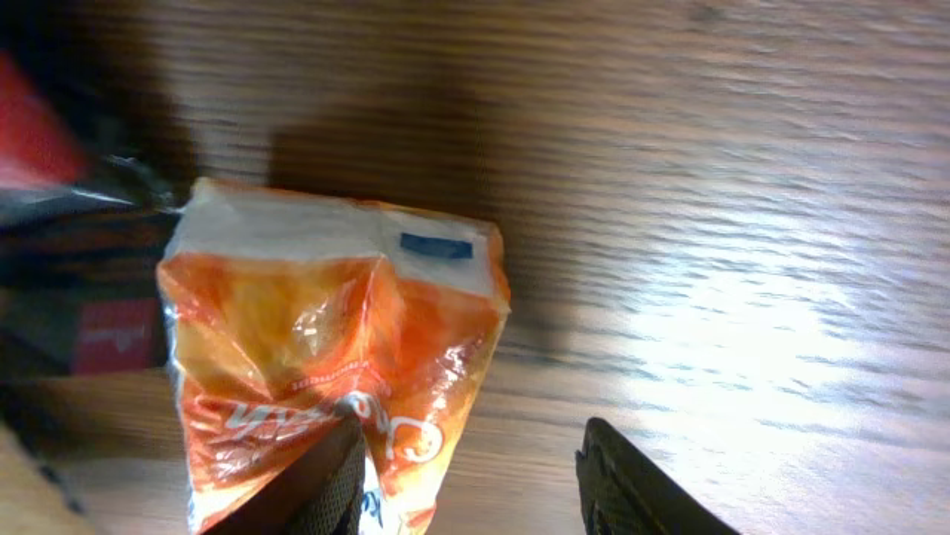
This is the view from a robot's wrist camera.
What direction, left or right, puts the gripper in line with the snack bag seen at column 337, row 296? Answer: left
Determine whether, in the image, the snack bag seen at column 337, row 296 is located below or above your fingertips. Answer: above
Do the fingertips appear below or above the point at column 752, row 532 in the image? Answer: above
